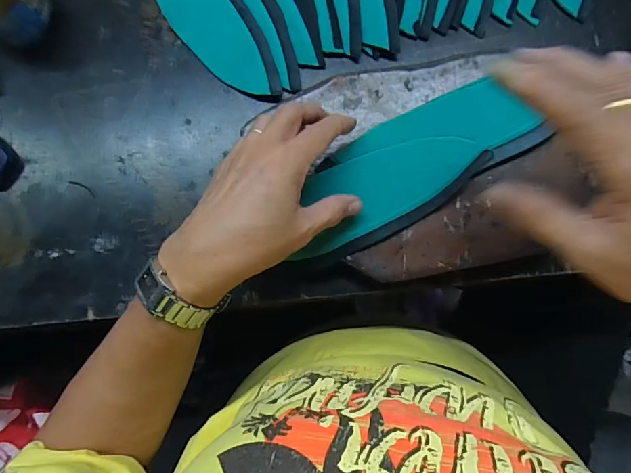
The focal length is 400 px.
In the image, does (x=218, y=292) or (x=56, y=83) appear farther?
(x=56, y=83)

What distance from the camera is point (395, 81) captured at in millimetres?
341

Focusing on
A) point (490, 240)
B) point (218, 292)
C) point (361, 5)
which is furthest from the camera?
point (361, 5)

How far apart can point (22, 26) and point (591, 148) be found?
0.43 metres

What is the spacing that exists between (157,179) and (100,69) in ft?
0.40

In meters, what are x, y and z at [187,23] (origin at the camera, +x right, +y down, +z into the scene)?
(-0.119, -0.196, 0.366)

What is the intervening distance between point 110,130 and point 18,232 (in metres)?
0.12

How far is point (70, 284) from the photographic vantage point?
0.34 m

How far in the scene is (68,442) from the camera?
0.857 feet

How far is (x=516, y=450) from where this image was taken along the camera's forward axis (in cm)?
21.5

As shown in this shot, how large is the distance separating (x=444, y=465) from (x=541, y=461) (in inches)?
1.99

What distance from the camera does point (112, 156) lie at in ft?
1.16

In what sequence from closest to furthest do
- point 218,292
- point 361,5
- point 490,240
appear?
point 218,292, point 490,240, point 361,5

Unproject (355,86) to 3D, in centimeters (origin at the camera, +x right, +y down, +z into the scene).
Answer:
(3.2, -12.6, 34.0)

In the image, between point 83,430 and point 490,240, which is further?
point 490,240

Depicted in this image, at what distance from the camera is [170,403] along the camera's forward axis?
0.964ft

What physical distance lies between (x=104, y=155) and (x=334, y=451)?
310 millimetres

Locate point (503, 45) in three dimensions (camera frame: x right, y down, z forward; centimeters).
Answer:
(16.5, -17.0, 36.7)

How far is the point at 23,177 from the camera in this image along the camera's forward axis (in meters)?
0.35

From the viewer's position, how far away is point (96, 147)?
1.163 feet

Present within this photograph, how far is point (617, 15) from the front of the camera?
36.9 cm

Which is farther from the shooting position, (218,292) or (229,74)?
(229,74)

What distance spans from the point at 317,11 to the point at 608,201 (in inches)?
10.93
